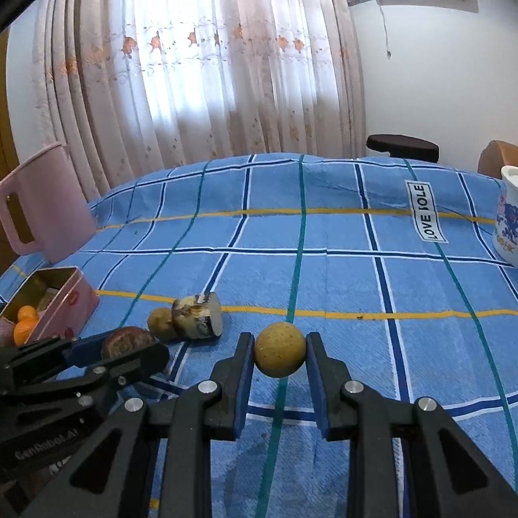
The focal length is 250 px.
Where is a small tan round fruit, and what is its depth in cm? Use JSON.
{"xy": [280, 346], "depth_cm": 10.8}
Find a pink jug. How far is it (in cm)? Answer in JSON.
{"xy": [68, 221], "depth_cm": 33.0}
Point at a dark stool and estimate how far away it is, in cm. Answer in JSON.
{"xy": [407, 147], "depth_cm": 146.3}
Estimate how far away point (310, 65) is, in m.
1.30
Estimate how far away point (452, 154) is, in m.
1.61
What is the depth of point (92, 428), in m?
0.06
